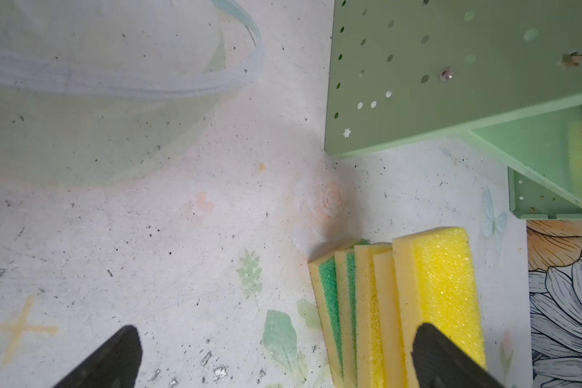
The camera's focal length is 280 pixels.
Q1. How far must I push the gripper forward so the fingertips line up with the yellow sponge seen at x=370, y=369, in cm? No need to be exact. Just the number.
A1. 7

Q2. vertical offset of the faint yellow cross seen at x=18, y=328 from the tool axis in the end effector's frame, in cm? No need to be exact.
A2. down by 4

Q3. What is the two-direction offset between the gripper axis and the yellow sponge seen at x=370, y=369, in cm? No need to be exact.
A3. right by 7 and down by 13

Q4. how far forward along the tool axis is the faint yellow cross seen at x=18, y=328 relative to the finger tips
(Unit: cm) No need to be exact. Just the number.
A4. 4

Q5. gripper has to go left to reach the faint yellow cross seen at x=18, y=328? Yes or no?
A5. Yes.

